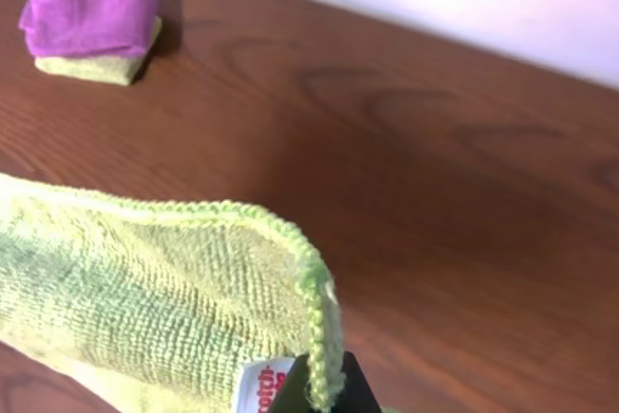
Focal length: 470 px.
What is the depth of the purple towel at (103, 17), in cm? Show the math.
Actual size ~ 16.3 cm
Edges: (22, 17), (155, 17)
Size in the image = 155 - 22 = 133 px
Distance = focal length * actual size / size in the image = 470 * 16.3 / 133 = 57.6 cm
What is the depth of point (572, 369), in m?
0.40
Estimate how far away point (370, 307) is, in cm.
45.2
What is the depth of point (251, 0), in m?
0.60
